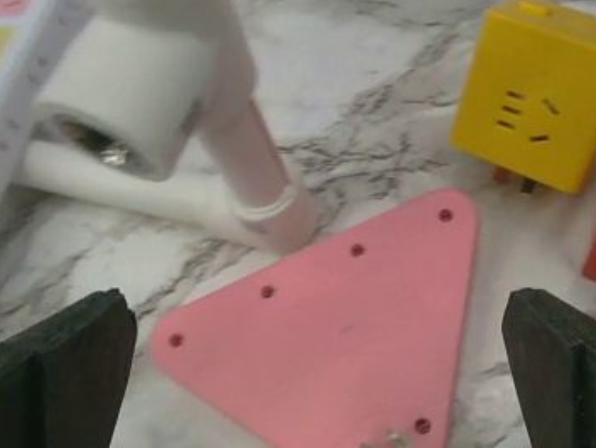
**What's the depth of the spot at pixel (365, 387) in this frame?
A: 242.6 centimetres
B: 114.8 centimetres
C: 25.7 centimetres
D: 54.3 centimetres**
C: 25.7 centimetres

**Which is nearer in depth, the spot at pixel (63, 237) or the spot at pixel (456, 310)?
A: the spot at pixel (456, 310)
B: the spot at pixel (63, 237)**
A: the spot at pixel (456, 310)

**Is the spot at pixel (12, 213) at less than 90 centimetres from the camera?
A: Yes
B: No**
A: Yes

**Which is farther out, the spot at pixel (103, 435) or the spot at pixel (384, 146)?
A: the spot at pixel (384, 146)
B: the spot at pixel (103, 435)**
A: the spot at pixel (384, 146)

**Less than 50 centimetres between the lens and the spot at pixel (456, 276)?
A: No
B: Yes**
B: Yes

